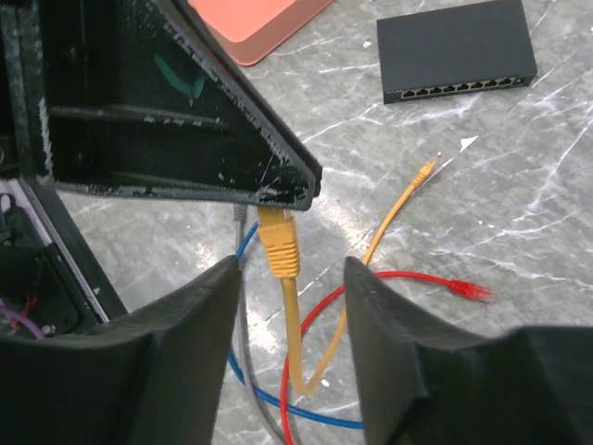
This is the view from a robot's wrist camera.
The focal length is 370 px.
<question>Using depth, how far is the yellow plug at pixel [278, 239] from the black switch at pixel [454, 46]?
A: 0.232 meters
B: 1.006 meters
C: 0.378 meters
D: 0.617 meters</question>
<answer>C: 0.378 meters</answer>
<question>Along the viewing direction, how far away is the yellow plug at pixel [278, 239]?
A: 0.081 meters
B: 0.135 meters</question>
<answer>B: 0.135 meters</answer>
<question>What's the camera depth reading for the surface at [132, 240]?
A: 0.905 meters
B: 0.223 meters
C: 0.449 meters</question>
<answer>C: 0.449 meters</answer>
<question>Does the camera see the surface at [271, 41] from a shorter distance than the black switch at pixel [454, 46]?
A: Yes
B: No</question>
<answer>B: No</answer>
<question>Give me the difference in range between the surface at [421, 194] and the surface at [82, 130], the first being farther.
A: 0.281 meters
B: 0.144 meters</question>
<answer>A: 0.281 meters</answer>
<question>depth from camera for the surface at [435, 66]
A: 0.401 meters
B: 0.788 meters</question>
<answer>A: 0.401 meters</answer>
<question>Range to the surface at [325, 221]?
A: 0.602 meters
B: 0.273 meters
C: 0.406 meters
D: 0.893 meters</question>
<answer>C: 0.406 meters</answer>
